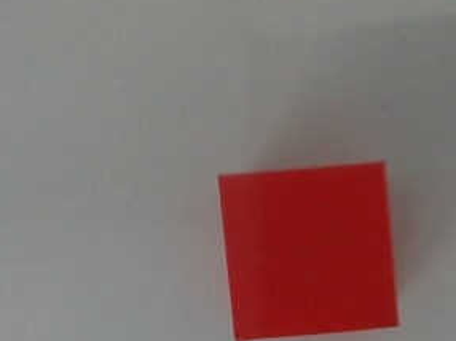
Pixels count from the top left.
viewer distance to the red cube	212 mm.
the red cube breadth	48 mm.
